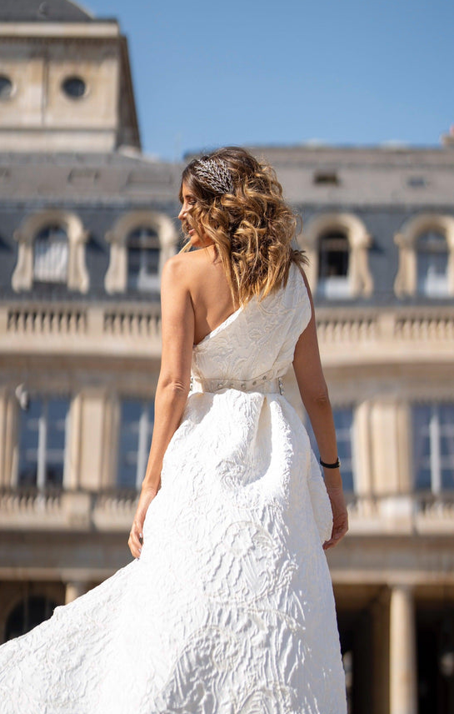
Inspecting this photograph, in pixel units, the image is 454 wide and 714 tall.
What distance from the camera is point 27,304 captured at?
1232 inches

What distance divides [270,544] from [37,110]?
38.5m

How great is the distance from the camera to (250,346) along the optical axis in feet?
19.8

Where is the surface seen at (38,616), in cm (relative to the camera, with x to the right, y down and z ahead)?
(-394, 543, 3159)

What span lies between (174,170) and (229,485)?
29.5m

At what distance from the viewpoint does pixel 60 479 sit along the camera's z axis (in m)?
30.5

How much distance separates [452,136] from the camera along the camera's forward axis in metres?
43.6

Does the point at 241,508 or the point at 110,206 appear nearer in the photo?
the point at 241,508

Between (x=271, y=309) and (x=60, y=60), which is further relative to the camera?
(x=60, y=60)

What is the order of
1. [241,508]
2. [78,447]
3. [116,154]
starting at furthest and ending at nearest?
[116,154]
[78,447]
[241,508]

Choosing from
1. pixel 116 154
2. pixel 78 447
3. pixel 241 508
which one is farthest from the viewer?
pixel 116 154

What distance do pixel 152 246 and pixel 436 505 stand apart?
8.44 metres

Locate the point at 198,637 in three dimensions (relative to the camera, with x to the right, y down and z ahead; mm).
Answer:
(-101, 994, 5341)

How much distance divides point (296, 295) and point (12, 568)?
2427 centimetres

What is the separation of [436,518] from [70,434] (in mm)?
7543

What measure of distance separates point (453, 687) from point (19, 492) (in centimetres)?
1066

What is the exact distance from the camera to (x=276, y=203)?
19.8 feet

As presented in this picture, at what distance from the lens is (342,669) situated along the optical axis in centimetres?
546

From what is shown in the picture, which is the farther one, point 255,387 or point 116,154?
point 116,154

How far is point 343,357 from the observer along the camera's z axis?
30330mm

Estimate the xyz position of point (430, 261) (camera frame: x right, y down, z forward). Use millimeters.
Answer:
(4369, -2050, 32450)

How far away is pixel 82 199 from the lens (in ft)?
108

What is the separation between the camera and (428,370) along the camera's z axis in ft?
99.2
